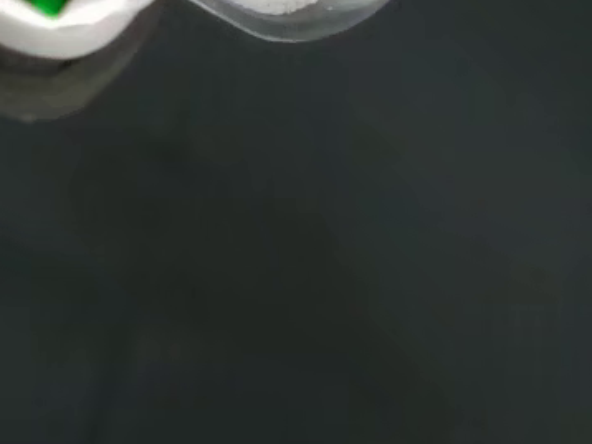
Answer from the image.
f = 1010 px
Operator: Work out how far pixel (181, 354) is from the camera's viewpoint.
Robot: 39.2 centimetres.
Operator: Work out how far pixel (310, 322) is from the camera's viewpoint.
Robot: 44.8 centimetres.
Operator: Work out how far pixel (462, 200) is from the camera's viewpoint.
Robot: 55.8 centimetres.
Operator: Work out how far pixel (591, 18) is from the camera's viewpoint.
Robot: 72.5 centimetres.
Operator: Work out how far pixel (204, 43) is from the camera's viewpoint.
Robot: 44.6 centimetres.
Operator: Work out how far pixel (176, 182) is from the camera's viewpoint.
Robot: 41.3 centimetres.
